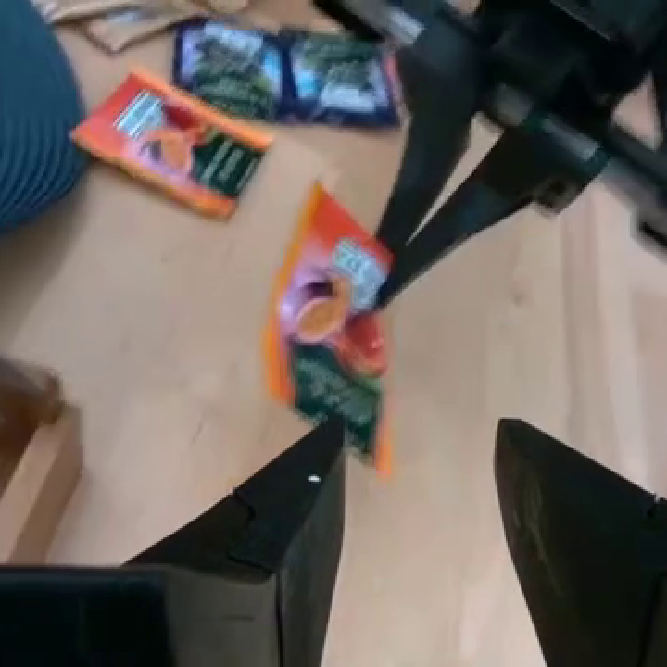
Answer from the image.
How wide do my fingers need to spread to hold the orange tea sachet seen at (184, 149) in centimeters? Roughly is fine. -> ~7 centimeters
distance from camera to the orange tea sachet seen at (184, 149) in centimeters? Roughly is fine. -> ~28 centimeters
